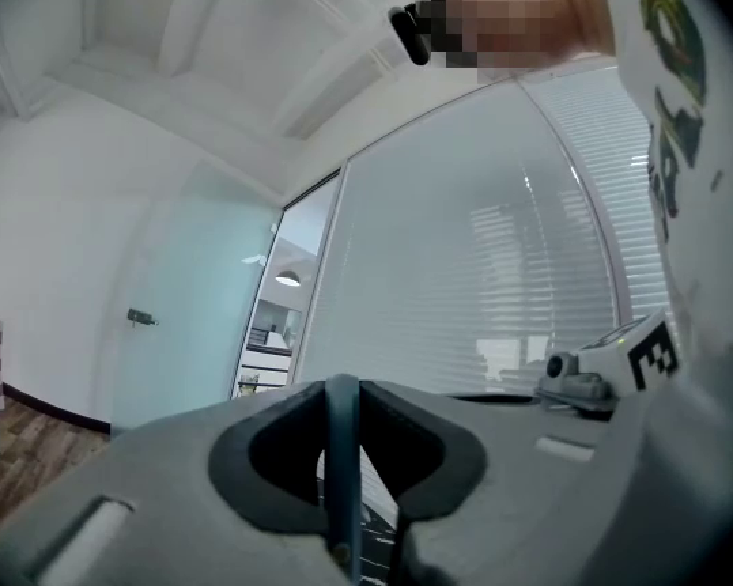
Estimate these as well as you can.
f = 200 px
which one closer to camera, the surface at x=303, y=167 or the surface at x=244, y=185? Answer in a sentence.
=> Between the surface at x=244, y=185 and the surface at x=303, y=167, the nearer to the camera turns out to be the surface at x=244, y=185.
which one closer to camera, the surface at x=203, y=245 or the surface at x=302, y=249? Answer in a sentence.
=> Between the surface at x=302, y=249 and the surface at x=203, y=245, the nearer to the camera turns out to be the surface at x=203, y=245.
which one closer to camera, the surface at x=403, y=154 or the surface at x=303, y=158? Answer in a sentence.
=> Between the surface at x=303, y=158 and the surface at x=403, y=154, the nearer to the camera turns out to be the surface at x=403, y=154.
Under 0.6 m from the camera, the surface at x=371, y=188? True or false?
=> false
